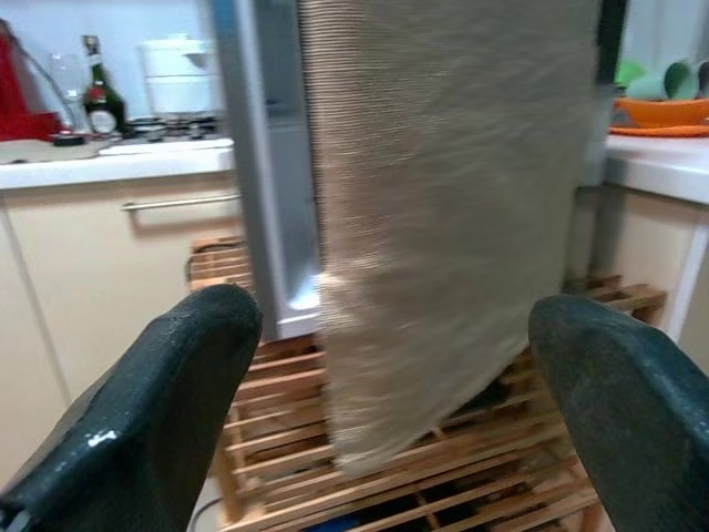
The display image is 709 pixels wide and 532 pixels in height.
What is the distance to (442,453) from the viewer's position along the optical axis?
25.08 inches

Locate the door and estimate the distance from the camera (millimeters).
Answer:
[257, 144], 429 millimeters

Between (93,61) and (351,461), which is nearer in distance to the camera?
(351,461)

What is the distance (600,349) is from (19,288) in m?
0.986

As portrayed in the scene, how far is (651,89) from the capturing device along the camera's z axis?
844 mm

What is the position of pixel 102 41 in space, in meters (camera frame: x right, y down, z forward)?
(-0.661, -0.575, 1.156)

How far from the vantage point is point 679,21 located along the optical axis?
1004 mm

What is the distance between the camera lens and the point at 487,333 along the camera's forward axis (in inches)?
14.53

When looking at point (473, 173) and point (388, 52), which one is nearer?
point (388, 52)

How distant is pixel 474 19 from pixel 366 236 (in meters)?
0.148

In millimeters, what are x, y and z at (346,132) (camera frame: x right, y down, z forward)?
(-7, -71, 243)

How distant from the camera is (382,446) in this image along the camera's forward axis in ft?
1.067

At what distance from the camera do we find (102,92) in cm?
110.4

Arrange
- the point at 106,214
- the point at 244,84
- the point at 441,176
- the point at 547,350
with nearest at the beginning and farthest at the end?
the point at 547,350
the point at 441,176
the point at 244,84
the point at 106,214

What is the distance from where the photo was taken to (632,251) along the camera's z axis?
24.55 inches

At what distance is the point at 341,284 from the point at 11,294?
32.39 inches

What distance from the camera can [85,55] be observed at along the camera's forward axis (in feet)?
3.591

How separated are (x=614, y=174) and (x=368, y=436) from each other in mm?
516
